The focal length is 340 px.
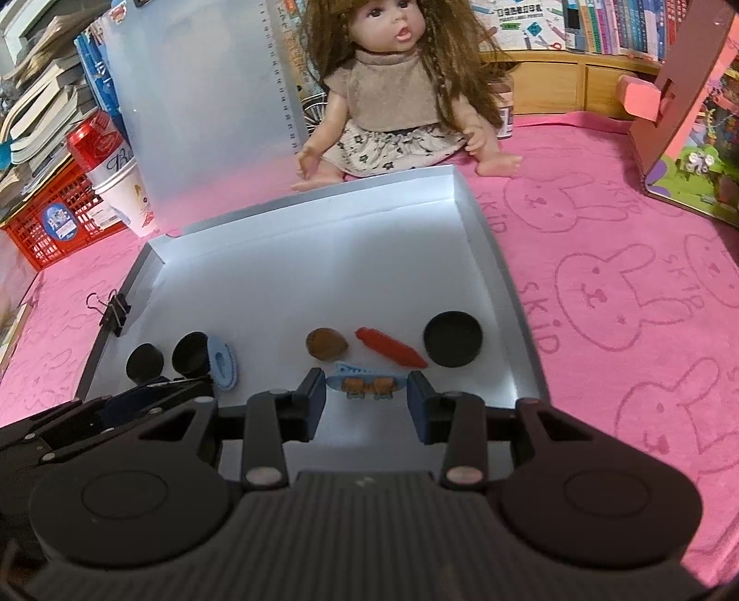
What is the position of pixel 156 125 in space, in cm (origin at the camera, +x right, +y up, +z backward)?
(-24.5, 19.8, -31.4)

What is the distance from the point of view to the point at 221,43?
0.872 feet

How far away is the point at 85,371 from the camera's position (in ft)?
0.652

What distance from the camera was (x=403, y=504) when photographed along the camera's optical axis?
4.9 centimetres

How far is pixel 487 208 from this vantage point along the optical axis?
26.3cm

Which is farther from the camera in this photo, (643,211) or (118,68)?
(118,68)

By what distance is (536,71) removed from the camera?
30.4cm

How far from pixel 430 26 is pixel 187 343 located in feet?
1.080

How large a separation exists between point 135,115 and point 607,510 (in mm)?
488

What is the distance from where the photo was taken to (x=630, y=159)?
26.9cm

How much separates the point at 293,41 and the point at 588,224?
0.323 metres

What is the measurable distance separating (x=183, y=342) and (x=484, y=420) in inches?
8.41

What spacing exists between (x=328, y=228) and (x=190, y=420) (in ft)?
0.708

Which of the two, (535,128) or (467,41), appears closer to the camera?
(467,41)

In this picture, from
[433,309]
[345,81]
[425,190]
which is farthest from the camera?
[345,81]

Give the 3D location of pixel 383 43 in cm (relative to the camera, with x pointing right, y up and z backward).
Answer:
(1.5, 21.2, -23.6)

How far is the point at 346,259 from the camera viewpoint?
0.251 meters

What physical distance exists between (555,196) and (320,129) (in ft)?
0.754

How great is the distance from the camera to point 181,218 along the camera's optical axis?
371 mm

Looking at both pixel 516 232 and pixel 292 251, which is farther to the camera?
pixel 292 251

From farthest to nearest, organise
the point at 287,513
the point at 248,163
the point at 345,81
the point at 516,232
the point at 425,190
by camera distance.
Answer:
the point at 248,163 > the point at 345,81 > the point at 425,190 > the point at 516,232 > the point at 287,513

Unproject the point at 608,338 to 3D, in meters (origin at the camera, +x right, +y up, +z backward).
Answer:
(0.146, -0.027, -0.167)

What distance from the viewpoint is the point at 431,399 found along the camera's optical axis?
9.8 cm
